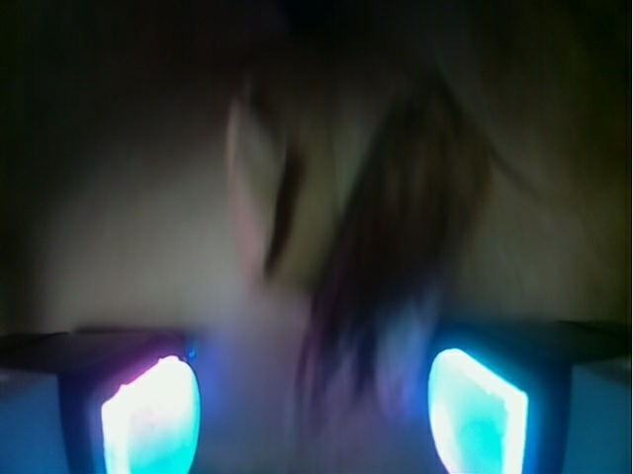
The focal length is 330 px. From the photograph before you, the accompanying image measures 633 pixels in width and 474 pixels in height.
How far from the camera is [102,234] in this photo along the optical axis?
0.234 ft

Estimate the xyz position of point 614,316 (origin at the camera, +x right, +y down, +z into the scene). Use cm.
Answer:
(7.8, 1.9, 7.3)

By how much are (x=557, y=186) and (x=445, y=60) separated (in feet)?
0.130

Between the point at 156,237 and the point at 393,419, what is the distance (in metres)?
0.066

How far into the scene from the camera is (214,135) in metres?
0.074

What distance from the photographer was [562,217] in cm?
7.3

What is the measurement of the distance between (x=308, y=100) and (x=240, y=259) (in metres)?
0.039

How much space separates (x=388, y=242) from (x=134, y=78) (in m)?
0.069

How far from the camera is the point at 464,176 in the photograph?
74 mm

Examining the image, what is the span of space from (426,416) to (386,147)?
61mm

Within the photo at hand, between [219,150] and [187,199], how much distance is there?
0.044 feet

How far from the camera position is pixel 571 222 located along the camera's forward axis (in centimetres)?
7.3

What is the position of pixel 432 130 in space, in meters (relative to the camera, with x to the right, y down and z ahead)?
(0.030, -0.025, 0.073)

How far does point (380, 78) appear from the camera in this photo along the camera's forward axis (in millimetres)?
73

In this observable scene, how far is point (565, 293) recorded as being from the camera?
0.073m

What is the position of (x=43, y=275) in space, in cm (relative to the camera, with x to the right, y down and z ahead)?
(-5.9, 0.8, 7.0)

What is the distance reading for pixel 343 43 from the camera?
0.073 m

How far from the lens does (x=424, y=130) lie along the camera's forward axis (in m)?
0.073
